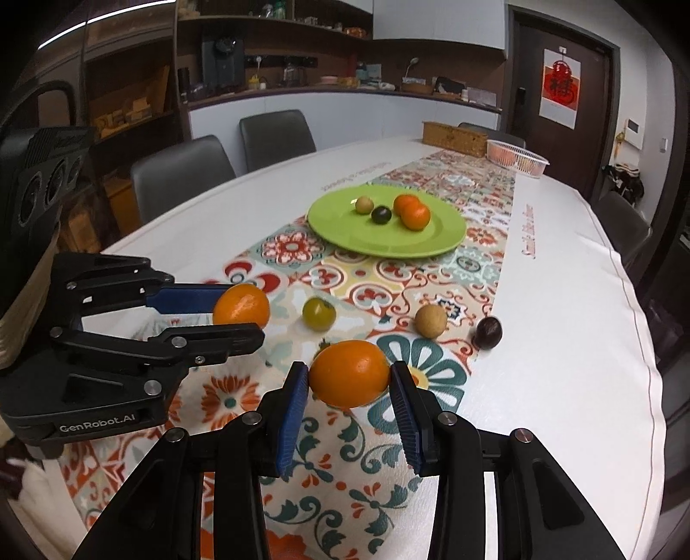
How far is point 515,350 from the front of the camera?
8.23 inches

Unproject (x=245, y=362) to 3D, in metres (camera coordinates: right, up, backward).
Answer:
(-0.085, -0.055, -0.202)

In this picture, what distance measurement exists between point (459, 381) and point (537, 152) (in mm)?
2431

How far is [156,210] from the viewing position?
69.7cm

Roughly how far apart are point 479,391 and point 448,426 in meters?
0.134

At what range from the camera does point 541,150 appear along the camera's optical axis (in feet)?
5.106

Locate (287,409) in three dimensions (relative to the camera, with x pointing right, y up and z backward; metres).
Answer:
(-0.021, -0.039, -0.085)

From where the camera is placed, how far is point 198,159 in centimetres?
75.2

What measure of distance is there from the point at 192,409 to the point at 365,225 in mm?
304

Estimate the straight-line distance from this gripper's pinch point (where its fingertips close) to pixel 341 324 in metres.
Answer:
0.106

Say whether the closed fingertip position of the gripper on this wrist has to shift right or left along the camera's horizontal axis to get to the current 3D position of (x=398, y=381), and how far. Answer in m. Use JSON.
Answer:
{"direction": "right", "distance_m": 0.019}

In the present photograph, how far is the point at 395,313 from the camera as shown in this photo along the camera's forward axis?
0.244 meters

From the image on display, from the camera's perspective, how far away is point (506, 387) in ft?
0.599

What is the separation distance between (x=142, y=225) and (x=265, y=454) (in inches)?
37.51

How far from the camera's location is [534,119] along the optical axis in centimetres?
142.4

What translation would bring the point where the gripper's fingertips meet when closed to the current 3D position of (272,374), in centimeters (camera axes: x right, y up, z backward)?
(-6.1, -2.4, -6.6)

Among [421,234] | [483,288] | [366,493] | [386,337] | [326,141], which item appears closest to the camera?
[366,493]

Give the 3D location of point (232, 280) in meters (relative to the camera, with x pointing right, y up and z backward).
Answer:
(-0.132, 0.018, -0.281)

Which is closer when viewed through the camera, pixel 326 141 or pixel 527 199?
pixel 527 199

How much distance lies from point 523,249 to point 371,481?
0.376m

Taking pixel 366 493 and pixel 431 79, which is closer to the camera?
pixel 366 493

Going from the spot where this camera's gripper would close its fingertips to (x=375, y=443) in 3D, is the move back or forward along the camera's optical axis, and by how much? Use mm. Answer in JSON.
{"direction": "forward", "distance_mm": 27}

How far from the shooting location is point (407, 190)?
0.426m

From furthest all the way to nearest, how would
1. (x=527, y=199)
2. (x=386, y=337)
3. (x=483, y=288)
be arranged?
(x=527, y=199)
(x=483, y=288)
(x=386, y=337)

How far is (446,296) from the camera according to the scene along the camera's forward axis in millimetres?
262

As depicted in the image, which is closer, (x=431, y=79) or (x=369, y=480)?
(x=369, y=480)

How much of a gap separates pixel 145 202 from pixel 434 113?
1.915m
